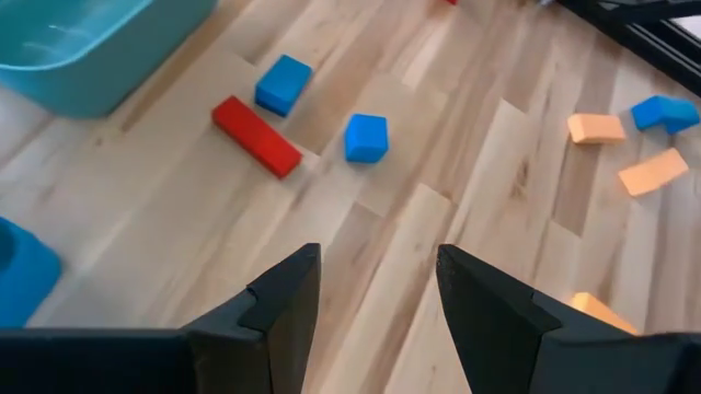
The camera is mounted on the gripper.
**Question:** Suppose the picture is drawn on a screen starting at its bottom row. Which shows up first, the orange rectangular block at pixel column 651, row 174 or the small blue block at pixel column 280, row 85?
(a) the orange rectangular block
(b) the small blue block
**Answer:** a

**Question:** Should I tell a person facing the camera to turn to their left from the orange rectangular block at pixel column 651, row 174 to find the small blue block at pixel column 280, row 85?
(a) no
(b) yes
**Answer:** a

